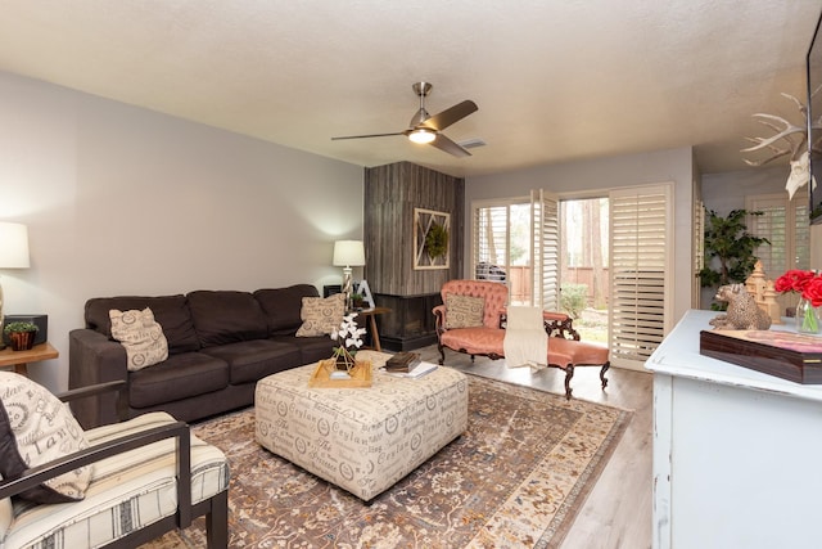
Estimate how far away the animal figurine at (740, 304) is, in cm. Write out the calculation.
Edge pixels: (709, 322), (771, 322)
Physical size ≈ 23.2 cm
Size in the image = 771 - 709 = 62 px
Focal length ≈ 400 px
Depth = focal length × physical size / size in the image = 400 × 23.2 / 62 = 149.7 cm
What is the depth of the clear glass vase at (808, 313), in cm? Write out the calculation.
Edge pixels: (808, 299), (808, 333)
Physical size ≈ 11.8 cm
Size in the image = 333 - 299 = 34 px
Depth = focal length × physical size / size in the image = 400 × 11.8 / 34 = 138.8 cm
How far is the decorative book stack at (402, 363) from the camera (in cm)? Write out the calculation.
Edge pixels: (385, 361), (420, 361)
Physical size ≈ 24.0 cm
Size in the image = 420 - 385 = 35 px
Depth = focal length × physical size / size in the image = 400 × 24.0 / 35 = 274.3 cm
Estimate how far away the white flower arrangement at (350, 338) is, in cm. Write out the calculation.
Edge pixels: (357, 314), (335, 369)
Physical size ≈ 40.8 cm
Size in the image = √((357 - 335)² + (369 - 314)²) = 59 px
Depth = focal length × physical size / size in the image = 400 × 40.8 / 59 = 276.6 cm
